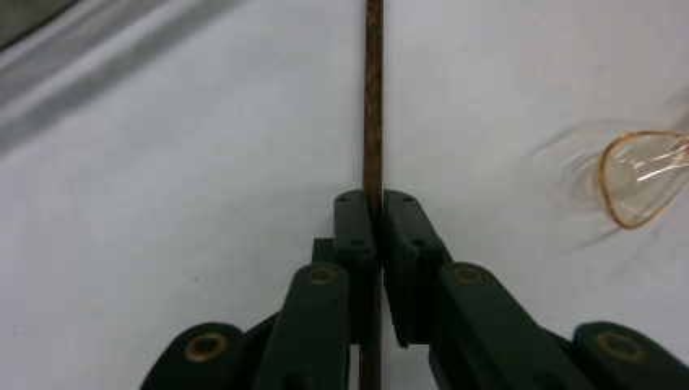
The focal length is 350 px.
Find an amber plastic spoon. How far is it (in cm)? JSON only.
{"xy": [642, 174], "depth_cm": 11.5}
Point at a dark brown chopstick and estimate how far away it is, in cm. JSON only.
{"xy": [372, 98], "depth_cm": 11.3}
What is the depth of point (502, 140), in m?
0.114
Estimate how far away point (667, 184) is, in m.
0.115
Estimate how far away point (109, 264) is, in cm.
11.1
